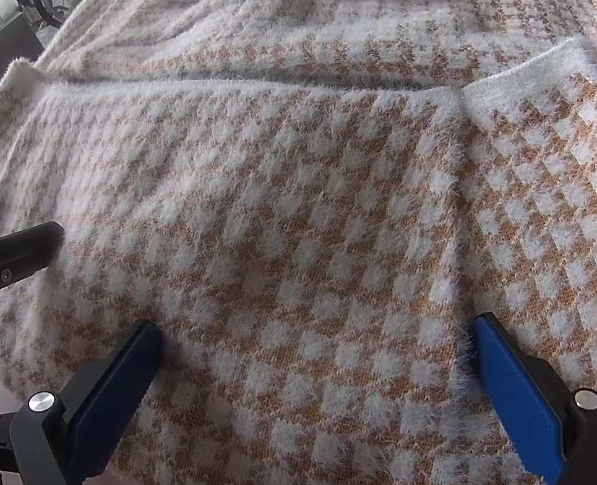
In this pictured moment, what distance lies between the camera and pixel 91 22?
0.907 ft

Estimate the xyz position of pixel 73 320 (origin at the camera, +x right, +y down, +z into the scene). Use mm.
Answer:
(-79, 28, 115)

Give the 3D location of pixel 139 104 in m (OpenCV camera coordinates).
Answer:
(-0.074, -0.063, 0.157)

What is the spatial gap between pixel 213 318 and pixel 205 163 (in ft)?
0.182

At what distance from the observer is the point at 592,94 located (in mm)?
100

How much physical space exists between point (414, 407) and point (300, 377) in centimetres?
3.2

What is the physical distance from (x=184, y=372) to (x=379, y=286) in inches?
2.52

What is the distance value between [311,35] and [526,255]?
0.126 m

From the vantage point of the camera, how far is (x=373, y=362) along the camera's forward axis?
101 millimetres

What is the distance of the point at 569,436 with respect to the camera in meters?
0.056

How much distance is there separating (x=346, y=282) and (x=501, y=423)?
6.3cm

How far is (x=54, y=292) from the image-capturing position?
0.120m

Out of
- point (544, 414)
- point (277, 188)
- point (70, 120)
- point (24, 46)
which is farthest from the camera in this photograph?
point (24, 46)

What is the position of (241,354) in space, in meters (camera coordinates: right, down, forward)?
(-0.016, 0.032, 0.105)

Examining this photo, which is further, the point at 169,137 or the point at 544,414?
the point at 169,137

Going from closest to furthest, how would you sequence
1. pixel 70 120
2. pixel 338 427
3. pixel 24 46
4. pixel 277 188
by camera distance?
pixel 338 427, pixel 277 188, pixel 70 120, pixel 24 46

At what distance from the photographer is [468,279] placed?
0.368 ft

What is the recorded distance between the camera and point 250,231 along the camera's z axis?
0.387 feet

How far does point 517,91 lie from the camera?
0.118 meters

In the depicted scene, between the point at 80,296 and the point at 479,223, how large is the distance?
140 mm

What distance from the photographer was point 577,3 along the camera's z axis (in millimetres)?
156

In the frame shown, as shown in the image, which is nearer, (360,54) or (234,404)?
(234,404)

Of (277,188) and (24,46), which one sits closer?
(277,188)
